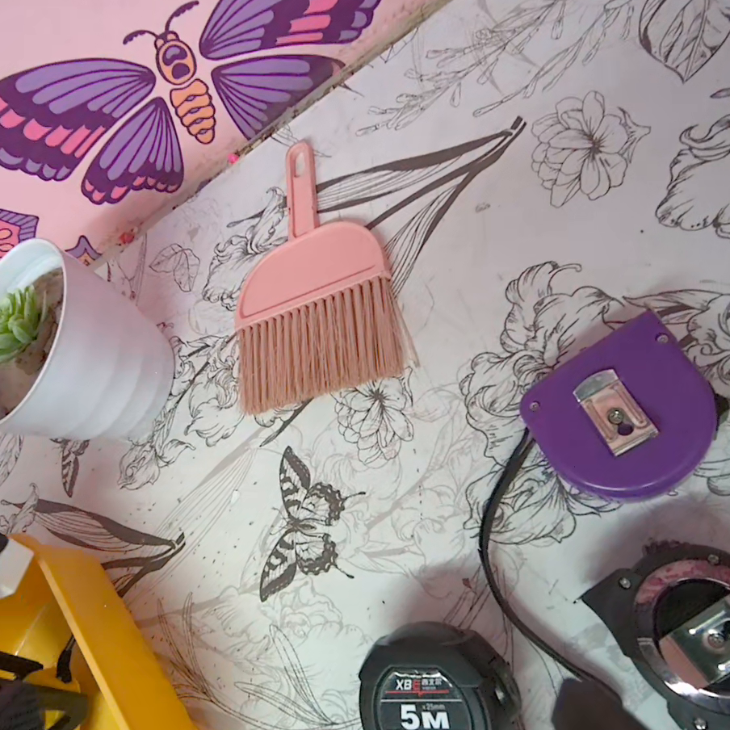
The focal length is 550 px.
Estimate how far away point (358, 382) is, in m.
0.333
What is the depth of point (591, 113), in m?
0.300
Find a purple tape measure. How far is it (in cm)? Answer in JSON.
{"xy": [619, 417], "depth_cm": 23.1}
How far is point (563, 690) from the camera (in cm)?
24.4
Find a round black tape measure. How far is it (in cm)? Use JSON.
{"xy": [436, 683], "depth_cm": 23.3}
